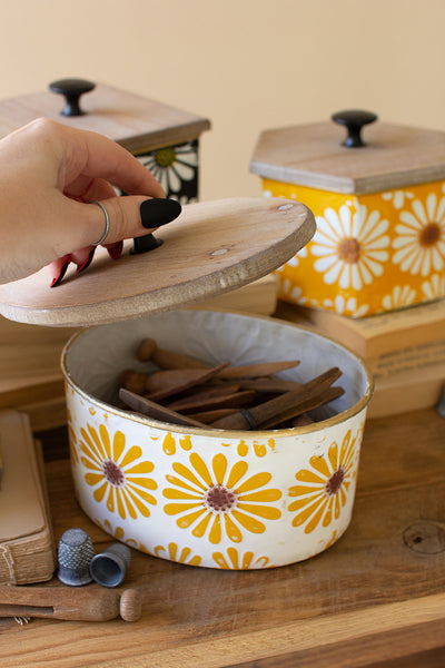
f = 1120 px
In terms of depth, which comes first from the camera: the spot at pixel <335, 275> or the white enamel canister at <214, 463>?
Looks like the white enamel canister at <214, 463>.

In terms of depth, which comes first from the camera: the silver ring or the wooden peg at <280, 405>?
Looks like the silver ring.

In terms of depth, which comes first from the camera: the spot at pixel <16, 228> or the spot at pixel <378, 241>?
Looks like the spot at pixel <16, 228>.

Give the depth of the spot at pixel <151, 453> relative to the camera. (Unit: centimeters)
About 58.7 cm from the camera.

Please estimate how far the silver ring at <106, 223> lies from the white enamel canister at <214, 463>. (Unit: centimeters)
approx 13.7 cm

